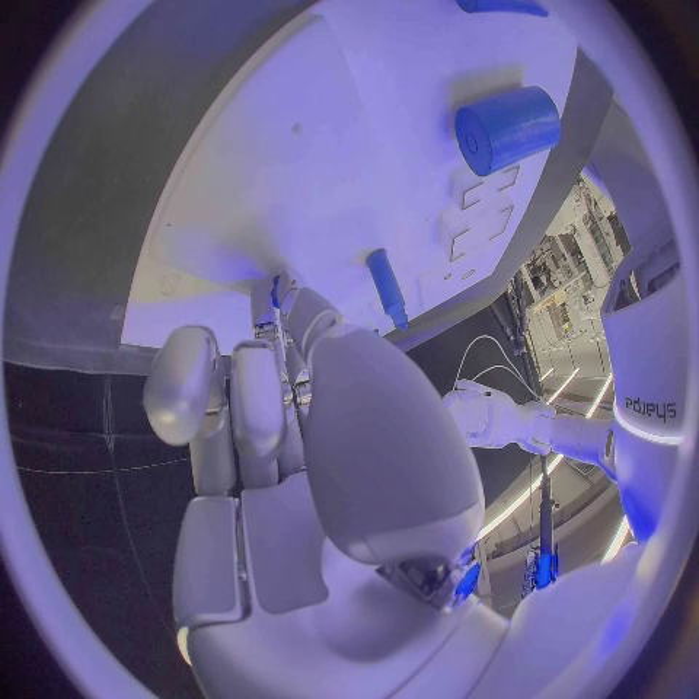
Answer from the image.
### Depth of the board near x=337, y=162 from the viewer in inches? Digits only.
3.2

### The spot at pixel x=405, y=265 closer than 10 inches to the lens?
Yes.

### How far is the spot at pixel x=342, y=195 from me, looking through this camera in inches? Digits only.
3.9

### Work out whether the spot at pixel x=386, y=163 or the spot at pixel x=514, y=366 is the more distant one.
spot at pixel x=514, y=366

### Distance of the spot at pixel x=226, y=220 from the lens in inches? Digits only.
3.2

